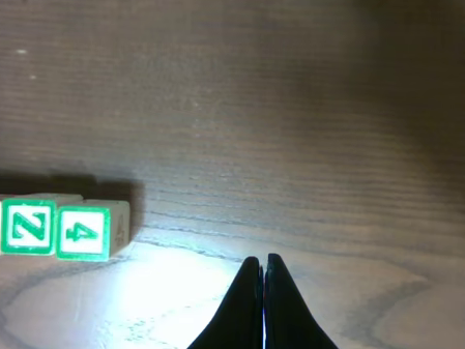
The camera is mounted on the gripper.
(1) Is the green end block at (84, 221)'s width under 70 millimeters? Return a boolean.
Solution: True
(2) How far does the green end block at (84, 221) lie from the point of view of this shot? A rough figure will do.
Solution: About 182 millimeters
